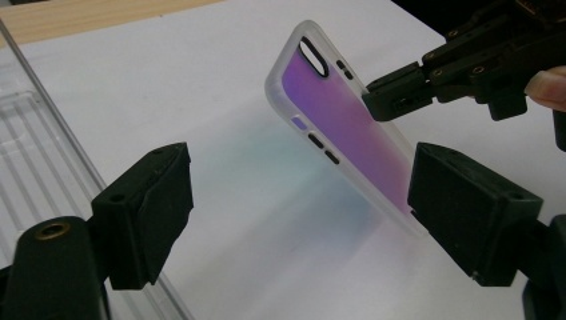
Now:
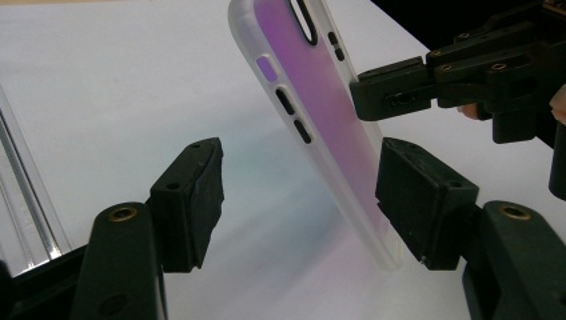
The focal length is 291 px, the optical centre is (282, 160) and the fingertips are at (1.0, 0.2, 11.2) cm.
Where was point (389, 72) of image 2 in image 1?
[392, 81]
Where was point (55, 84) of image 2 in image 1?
[94, 108]
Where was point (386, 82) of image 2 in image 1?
[391, 91]
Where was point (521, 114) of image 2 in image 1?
[507, 99]
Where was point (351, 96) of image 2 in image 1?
[365, 104]
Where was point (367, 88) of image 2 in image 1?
[377, 98]
